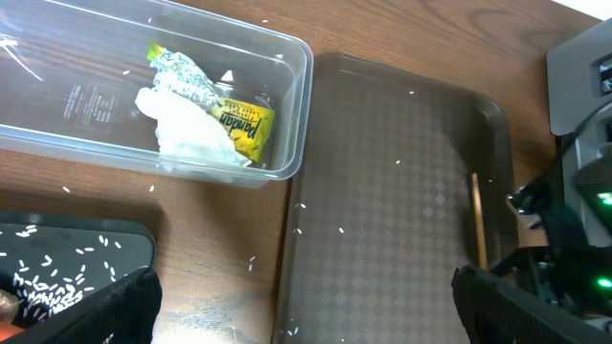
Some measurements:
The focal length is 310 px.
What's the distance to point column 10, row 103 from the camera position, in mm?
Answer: 290
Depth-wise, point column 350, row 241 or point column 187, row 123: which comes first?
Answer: point column 187, row 123
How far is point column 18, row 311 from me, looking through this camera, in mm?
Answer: 248
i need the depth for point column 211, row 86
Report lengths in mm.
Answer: 308
